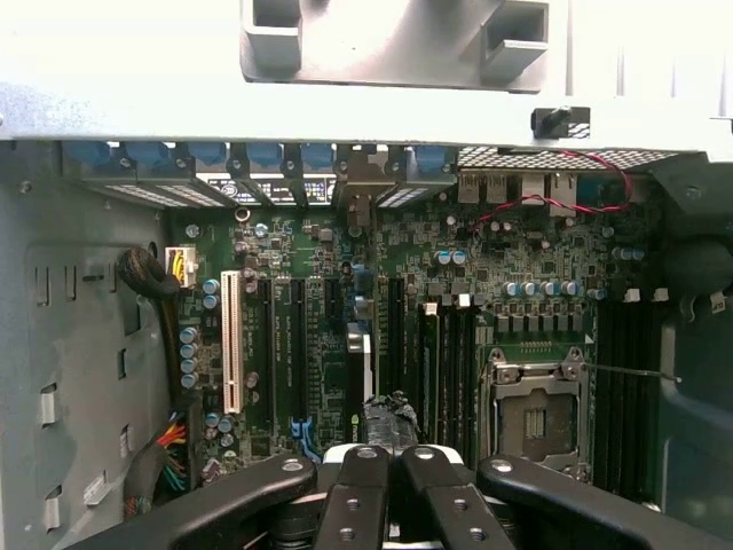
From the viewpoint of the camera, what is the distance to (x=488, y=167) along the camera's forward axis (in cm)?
25.8

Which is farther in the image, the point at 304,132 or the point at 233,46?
the point at 233,46

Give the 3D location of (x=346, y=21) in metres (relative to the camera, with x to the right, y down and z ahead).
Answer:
(-0.012, -0.169, 0.293)

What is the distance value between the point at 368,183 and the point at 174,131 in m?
0.074

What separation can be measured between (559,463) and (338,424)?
0.153 metres

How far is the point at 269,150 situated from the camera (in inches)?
6.40

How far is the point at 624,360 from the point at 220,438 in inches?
10.77

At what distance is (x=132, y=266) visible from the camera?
0.701 ft

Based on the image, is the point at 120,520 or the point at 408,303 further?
the point at 408,303

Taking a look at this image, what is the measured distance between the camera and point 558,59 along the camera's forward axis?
12.33 inches

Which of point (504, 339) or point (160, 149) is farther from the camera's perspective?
point (504, 339)

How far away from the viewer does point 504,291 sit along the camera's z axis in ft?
0.968

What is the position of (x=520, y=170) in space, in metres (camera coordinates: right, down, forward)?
(0.089, -0.063, 0.258)

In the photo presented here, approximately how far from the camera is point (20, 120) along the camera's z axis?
0.412 feet

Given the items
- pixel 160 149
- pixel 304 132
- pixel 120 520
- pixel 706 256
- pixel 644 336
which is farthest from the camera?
pixel 644 336

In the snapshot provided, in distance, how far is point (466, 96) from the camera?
137 mm

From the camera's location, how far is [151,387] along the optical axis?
25.4 cm

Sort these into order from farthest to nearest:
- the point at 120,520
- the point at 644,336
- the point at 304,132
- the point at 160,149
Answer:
1. the point at 644,336
2. the point at 120,520
3. the point at 160,149
4. the point at 304,132

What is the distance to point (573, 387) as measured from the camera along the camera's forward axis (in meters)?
0.302

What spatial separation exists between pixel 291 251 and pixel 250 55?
0.129 metres

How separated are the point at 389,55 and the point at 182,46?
133mm

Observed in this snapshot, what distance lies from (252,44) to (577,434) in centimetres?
32.5

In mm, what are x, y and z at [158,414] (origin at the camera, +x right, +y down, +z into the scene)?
(-122, 79, 263)
